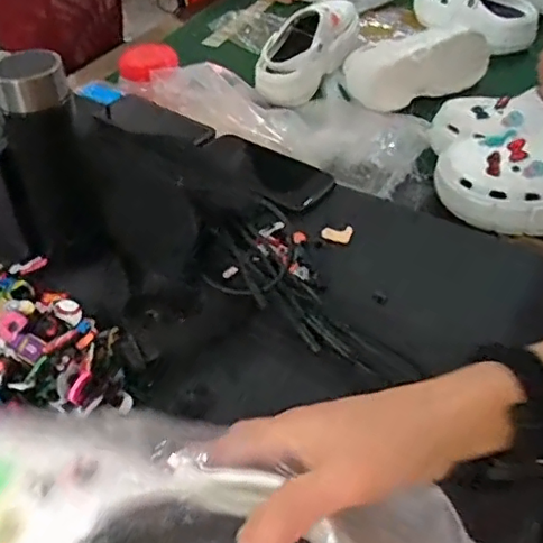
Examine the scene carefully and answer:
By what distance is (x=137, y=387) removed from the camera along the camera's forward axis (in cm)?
51.2

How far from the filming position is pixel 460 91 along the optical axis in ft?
3.349

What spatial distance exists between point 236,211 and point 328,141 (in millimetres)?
304

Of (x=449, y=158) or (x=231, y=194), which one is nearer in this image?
(x=231, y=194)

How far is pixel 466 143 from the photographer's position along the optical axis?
82.5 centimetres

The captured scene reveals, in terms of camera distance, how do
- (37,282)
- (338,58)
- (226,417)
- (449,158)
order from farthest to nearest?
1. (338,58)
2. (449,158)
3. (37,282)
4. (226,417)

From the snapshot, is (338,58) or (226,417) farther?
(338,58)

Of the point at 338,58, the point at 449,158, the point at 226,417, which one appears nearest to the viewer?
the point at 226,417

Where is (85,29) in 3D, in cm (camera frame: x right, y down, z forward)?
(-54.8, -71.1, 177.0)

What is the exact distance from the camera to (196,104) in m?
0.797

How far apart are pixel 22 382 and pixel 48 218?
0.145m

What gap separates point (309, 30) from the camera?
1069 mm

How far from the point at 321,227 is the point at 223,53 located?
27.95 inches

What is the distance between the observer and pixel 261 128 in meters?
0.784

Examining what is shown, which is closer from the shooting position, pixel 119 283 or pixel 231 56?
pixel 119 283

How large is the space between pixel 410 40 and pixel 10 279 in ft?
2.327

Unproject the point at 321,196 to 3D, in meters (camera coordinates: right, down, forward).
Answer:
(0.051, -0.078, 0.659)

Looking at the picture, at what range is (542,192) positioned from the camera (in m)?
0.752

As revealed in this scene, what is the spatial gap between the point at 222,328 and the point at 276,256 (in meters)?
0.089

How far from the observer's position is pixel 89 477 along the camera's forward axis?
30.0cm

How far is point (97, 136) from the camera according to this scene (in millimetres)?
591

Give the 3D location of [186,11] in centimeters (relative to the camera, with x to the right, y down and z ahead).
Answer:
(-20.6, -63.4, 148.0)

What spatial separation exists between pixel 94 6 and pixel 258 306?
1.533 m
